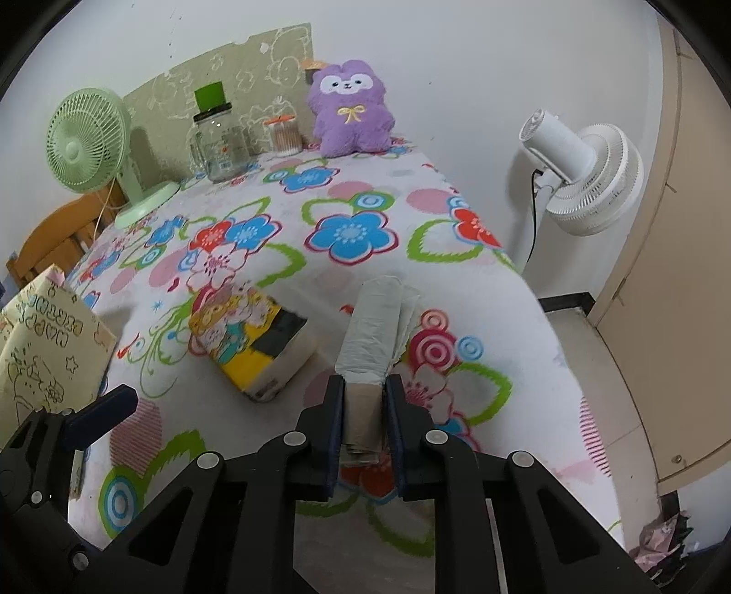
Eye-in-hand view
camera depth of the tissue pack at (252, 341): 14.1cm.
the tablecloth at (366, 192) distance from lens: 30.1cm.
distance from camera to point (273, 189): 34.6cm.
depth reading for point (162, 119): 39.7cm.
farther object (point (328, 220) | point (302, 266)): Point (328, 220).
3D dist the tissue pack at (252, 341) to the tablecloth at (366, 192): 23.0cm.
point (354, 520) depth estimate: 10.0cm.
